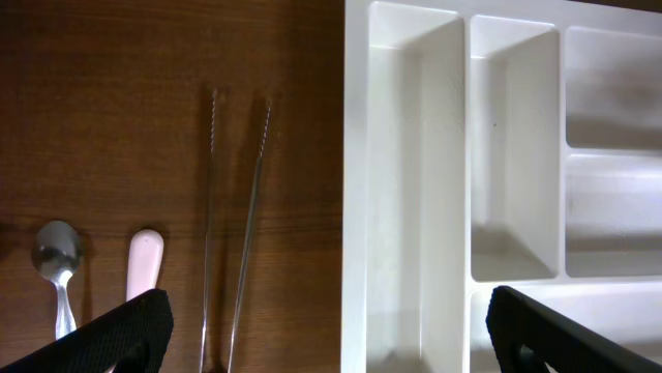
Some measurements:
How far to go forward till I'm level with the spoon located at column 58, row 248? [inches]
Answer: That'd be 4.6 in.
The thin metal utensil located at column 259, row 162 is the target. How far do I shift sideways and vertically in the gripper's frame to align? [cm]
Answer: The gripper should go 5.6 cm left and 2.5 cm down.
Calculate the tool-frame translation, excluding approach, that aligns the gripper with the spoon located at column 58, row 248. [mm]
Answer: The alignment correction needed for the spoon located at column 58, row 248 in gripper coordinates is 190 mm left and 67 mm down.
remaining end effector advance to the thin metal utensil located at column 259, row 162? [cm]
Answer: Approximately 17.3 cm.
